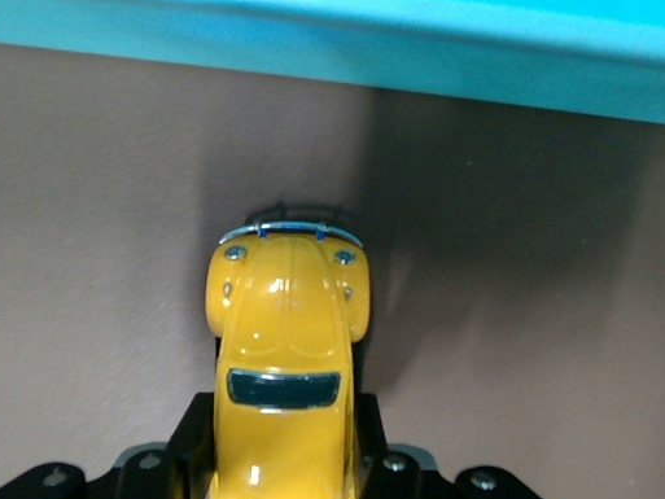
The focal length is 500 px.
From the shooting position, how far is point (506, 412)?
0.598ft

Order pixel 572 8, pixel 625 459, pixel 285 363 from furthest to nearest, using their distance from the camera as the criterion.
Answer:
pixel 625 459
pixel 572 8
pixel 285 363

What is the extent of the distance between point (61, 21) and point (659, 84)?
0.474ft

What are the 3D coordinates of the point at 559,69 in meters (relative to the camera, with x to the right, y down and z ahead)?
(0.049, -0.039, 0.109)

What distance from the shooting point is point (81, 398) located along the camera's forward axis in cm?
17.9

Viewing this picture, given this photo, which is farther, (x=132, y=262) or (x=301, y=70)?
(x=132, y=262)

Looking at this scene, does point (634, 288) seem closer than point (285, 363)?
No

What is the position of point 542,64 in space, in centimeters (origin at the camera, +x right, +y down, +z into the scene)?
(4.4, -3.9, 10.6)

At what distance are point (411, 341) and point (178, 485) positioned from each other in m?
0.091

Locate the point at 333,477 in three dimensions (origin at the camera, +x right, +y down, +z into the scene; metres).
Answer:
(0.000, 0.062, 0.137)

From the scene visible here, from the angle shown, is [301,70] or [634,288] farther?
[634,288]

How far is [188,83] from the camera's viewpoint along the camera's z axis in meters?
0.162

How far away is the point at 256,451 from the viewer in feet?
0.441

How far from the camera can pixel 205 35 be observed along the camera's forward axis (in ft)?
0.380

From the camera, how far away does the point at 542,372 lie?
18.0 centimetres

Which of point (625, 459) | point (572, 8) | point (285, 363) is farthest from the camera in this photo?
point (625, 459)

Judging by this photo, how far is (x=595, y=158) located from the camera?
0.168 meters

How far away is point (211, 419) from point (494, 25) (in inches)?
4.97

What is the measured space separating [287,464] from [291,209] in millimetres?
79

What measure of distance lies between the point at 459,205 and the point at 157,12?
0.110 m

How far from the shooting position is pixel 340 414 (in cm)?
13.7

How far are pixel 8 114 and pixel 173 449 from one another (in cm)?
12.3

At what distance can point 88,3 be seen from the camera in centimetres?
10.1
